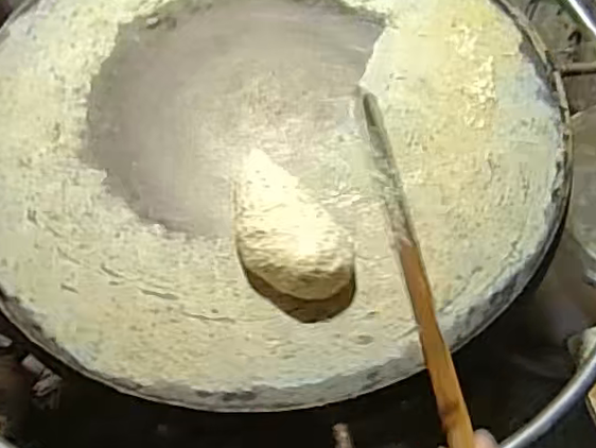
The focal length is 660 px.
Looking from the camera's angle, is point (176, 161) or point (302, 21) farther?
point (302, 21)

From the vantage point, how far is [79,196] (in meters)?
0.67

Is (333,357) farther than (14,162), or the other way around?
(14,162)

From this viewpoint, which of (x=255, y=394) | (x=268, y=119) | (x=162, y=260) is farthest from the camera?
(x=268, y=119)

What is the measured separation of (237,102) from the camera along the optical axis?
2.351 feet

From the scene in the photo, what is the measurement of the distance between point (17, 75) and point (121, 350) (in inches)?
13.65

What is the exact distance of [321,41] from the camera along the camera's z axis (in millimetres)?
753

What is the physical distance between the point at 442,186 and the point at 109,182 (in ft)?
1.09

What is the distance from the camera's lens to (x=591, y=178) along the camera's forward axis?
3.098 ft

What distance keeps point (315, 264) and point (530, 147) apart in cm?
27.8

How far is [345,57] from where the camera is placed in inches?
29.17

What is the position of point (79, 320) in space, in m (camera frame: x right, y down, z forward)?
(-0.194, 0.086, 0.606)

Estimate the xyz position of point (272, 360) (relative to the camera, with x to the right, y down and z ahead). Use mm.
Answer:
(-22, 120, 582)

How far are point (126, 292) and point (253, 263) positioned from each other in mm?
122

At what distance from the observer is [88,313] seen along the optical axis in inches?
23.92

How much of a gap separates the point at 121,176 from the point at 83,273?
0.11 metres

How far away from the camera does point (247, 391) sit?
57.1cm

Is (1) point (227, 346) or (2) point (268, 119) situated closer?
(1) point (227, 346)

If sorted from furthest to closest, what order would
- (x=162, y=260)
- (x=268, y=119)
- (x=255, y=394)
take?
1. (x=268, y=119)
2. (x=162, y=260)
3. (x=255, y=394)

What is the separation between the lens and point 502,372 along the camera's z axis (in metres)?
1.13

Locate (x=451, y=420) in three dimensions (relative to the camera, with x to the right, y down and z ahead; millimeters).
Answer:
(124, 160, 523)

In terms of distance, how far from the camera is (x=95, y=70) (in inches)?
29.51

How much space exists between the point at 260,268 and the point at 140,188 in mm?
165
